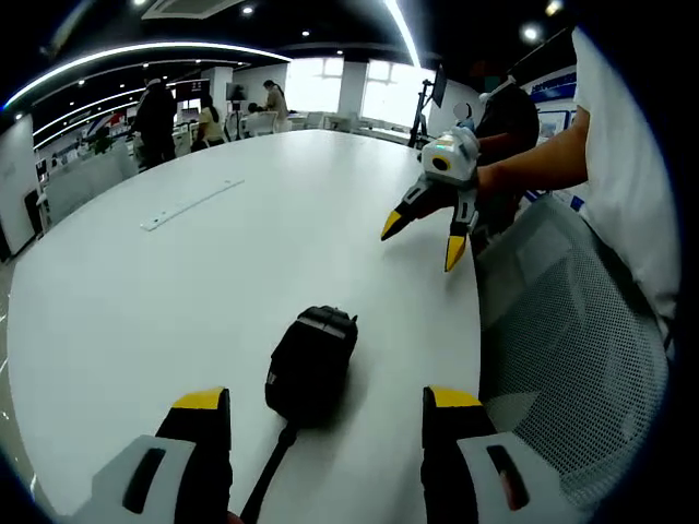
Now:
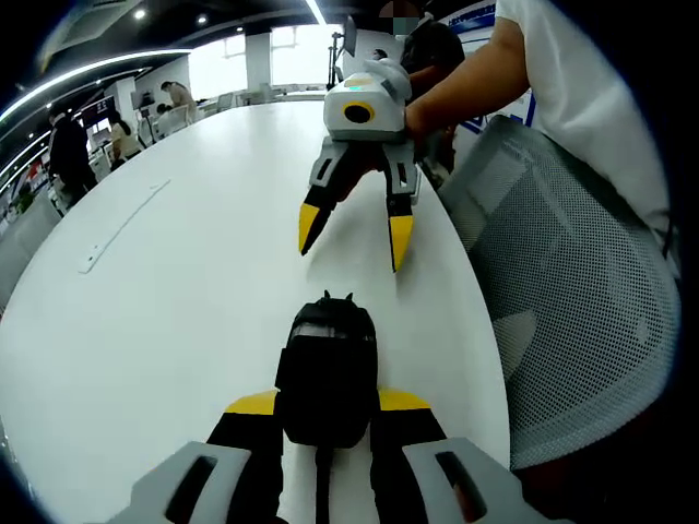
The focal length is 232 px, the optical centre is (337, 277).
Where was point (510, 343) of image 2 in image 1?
[498, 411]
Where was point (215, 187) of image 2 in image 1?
[286, 200]
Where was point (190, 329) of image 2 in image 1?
[229, 306]
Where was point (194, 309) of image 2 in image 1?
[238, 293]
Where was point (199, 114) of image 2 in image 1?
[286, 124]
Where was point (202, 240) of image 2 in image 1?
[262, 241]
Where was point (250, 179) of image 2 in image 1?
[319, 203]
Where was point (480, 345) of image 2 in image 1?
hidden
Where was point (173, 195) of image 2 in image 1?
[247, 194]
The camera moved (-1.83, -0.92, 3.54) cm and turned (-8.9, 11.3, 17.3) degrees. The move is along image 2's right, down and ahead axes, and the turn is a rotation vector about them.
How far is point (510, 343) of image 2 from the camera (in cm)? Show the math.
In image 1: (498, 411)
Lens distortion: too large to triangulate
Estimated depth ≈ 19.3 cm
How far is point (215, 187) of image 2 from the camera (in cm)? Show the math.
In image 1: (286, 200)
Lens distortion: too large to triangulate
Estimated depth ≈ 36.2 cm
